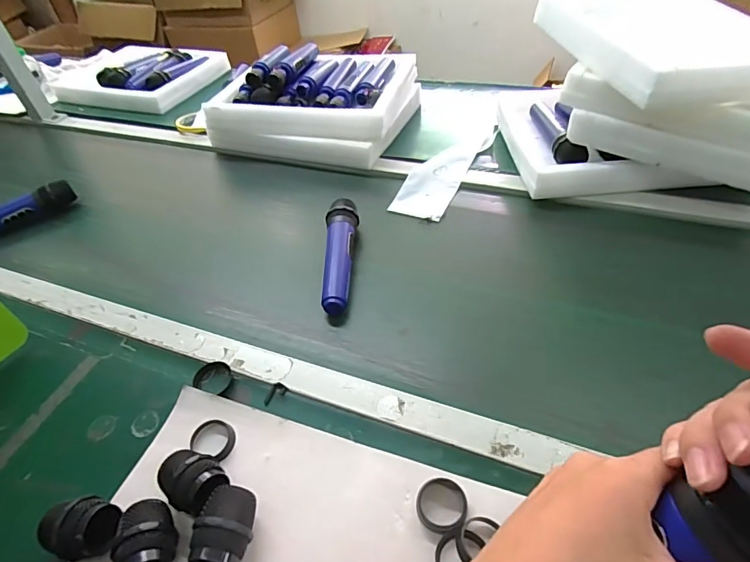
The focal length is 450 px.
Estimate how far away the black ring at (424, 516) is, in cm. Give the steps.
Edge pixels: (441, 477), (441, 535)
Physical size parallel to the image plane ≈ 5.0 cm
Apparent size = 535 − 477 = 58 px
Distance from the camera = focal length × physical size / apparent size = 450 × 5.0 / 58 = 38.8 cm
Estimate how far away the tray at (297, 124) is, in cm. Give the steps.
Edge pixels: (202, 110), (419, 106)
Physical size parallel to the image plane ≈ 43.9 cm
Apparent size = √((419 − 202)² + (110 − 106)²) = 217 px
Distance from the camera = focal length × physical size / apparent size = 450 × 43.9 / 217 = 91.0 cm
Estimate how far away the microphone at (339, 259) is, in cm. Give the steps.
Edge pixels: (343, 198), (336, 319)
Physical size parallel to the image plane ≈ 16.8 cm
Apparent size = √((343 − 336)² + (319 − 198)²) = 121 px
Distance from the camera = focal length × physical size / apparent size = 450 × 16.8 / 121 = 62.5 cm
